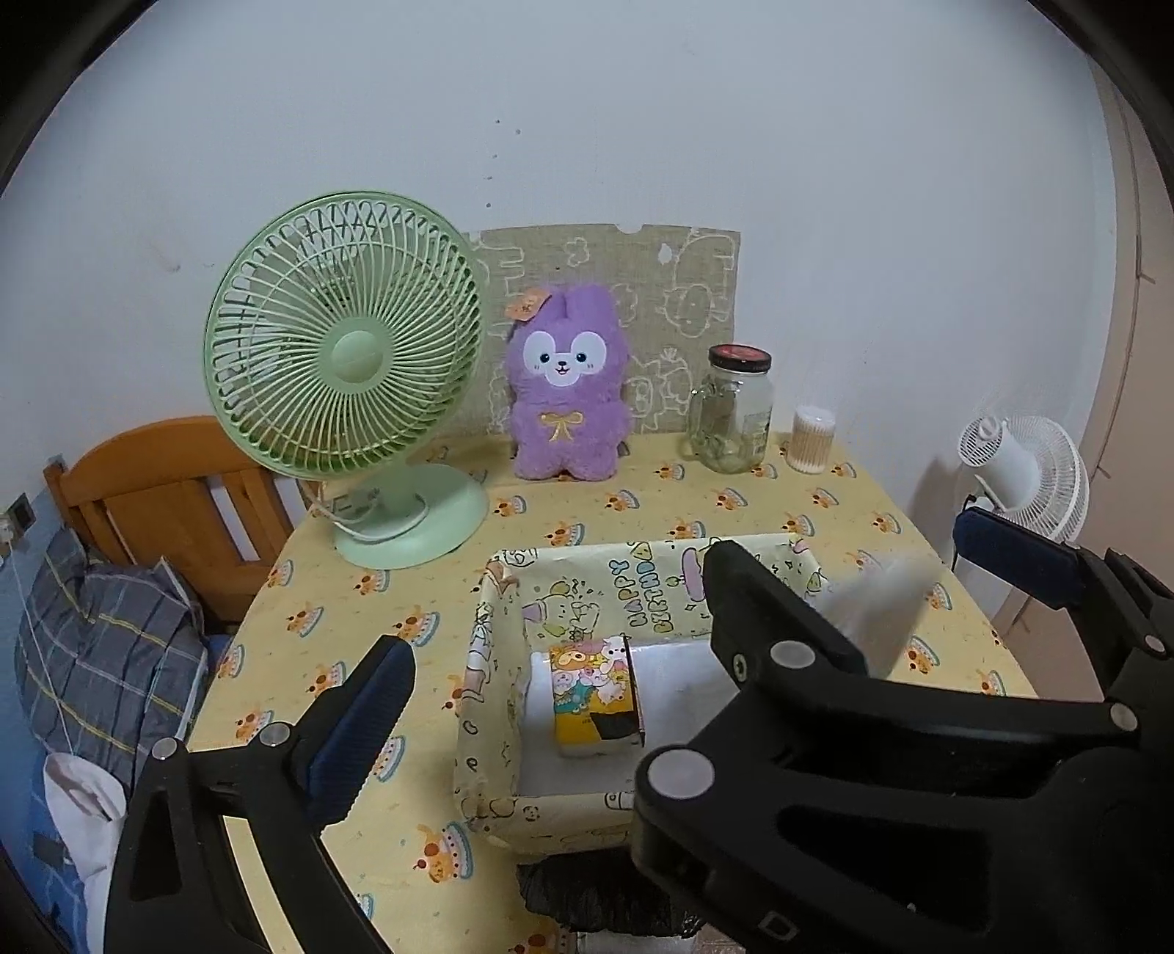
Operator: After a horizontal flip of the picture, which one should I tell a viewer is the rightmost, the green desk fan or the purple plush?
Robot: the green desk fan
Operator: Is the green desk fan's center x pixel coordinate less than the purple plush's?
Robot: yes
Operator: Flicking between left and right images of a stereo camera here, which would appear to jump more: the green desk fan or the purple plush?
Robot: the green desk fan
